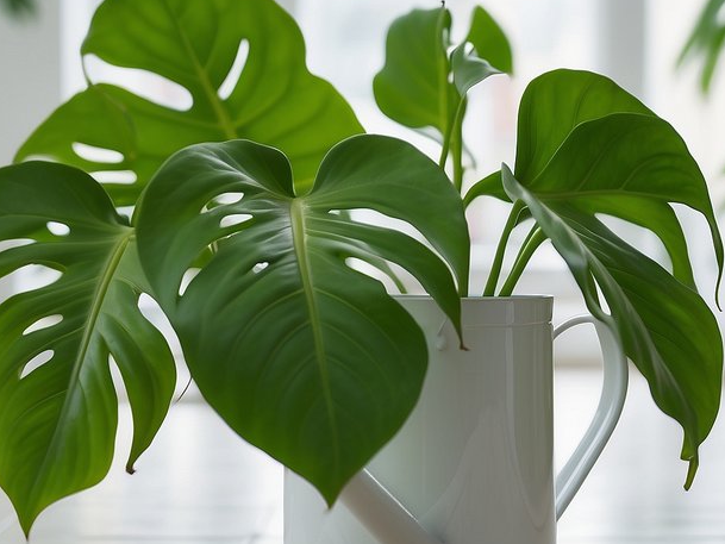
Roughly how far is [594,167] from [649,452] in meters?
1.40

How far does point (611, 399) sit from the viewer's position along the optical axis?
1.31 metres

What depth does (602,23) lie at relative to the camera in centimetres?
411

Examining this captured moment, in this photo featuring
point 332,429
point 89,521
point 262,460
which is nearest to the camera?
point 332,429

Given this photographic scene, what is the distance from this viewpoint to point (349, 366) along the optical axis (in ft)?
3.36

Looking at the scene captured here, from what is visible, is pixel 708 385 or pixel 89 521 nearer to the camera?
pixel 708 385

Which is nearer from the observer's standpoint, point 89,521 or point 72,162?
point 72,162

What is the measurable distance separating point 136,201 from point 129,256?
150mm

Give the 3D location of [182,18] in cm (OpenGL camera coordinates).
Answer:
(-15, 21, -129)

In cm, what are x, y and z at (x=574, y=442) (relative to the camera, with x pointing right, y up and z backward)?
(38, -31, -272)

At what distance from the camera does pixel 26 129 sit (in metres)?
4.02

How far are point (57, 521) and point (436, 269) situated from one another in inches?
37.9

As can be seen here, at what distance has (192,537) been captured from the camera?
1.75 m

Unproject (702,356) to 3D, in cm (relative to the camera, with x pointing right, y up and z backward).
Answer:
(26, -7, -117)

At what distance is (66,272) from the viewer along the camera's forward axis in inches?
47.8

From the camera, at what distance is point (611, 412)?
1.31 metres

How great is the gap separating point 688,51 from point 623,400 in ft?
6.69

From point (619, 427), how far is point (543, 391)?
1621mm

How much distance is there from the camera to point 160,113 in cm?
135

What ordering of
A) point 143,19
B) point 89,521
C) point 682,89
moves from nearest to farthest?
point 143,19
point 89,521
point 682,89

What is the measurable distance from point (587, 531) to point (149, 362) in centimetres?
74

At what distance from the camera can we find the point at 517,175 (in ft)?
4.08
